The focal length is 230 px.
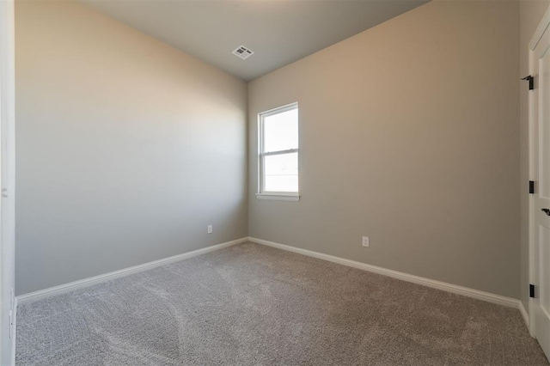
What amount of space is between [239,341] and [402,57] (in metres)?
3.05

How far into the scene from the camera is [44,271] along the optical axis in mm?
2129

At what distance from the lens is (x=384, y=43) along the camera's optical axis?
260 centimetres

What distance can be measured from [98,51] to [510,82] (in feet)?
12.9

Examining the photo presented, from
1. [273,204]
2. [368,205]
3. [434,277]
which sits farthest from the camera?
[273,204]

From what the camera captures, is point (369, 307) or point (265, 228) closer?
point (369, 307)

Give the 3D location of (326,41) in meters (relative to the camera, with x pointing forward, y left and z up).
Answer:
(2.95, -0.65, 1.81)

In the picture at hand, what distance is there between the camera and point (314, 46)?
10.0 ft

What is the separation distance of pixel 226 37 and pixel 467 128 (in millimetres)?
2808

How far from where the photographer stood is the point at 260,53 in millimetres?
3191

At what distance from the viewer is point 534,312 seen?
1.58 m

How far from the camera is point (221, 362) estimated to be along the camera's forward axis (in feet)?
4.49

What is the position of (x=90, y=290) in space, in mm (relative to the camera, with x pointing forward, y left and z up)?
(2256, 1805, -1056)

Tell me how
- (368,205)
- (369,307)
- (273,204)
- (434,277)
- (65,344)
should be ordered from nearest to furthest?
(65,344) < (369,307) < (434,277) < (368,205) < (273,204)

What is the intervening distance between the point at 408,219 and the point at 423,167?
0.56 metres

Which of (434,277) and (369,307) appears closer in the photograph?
(369,307)

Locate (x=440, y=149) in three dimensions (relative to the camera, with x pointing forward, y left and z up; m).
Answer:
(2.27, -1.63, 0.33)

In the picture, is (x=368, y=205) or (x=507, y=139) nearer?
(x=507, y=139)

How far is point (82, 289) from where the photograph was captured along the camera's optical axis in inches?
89.6

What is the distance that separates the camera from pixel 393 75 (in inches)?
99.9

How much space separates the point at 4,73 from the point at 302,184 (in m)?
2.86

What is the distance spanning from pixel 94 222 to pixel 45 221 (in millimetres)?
372

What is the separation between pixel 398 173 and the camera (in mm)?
2518
